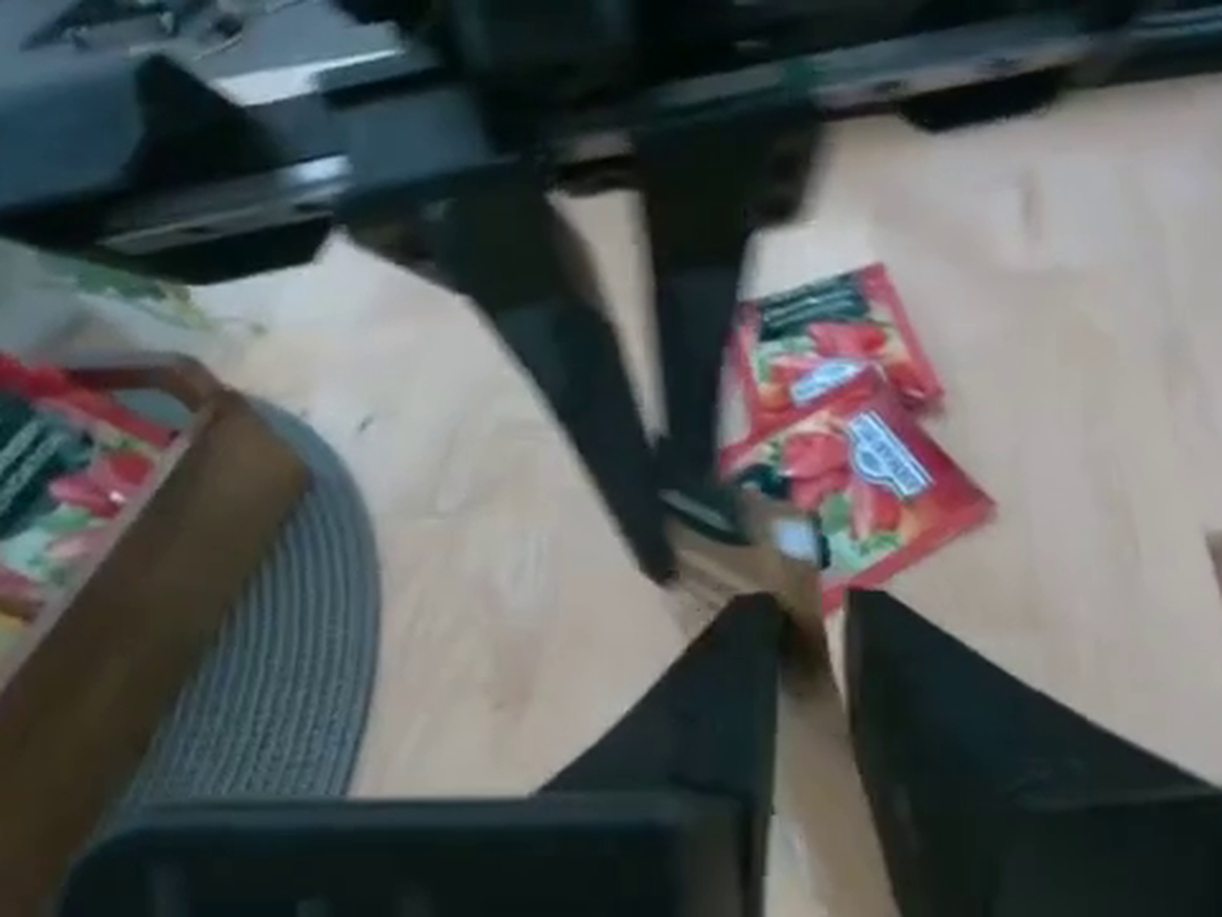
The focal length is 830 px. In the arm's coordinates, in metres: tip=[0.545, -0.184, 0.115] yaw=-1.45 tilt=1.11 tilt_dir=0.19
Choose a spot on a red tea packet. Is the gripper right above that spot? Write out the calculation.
Red tea packet: pixel (849, 459)
Spot straight below the gripper: (844, 879)
Error right in the image ≈ 0.014 m
Error up in the image ≈ 0.124 m
Image right, in the arm's axes = (cos(yaw), sin(yaw)) = (cos(-1.45), sin(-1.45)) = (0.121, -0.993)
Image up, in the arm's axes = (-sin(yaw), cos(yaw)) = (0.993, 0.121)
Move = error right × image right + error up × image up = 0.014 × (0.121, -0.993) + 0.124 × (0.993, 0.121) = (0.125, 0.001) m
Target = tip + move = (0.545, -0.184) + (0.125, 0.001) = (0.670, -0.183) m
Distance to move = √(0.125² + 0.001²) = 0.125 m
Lined up (within 0.02 m)? 0.125 ≥ 0.02, so no
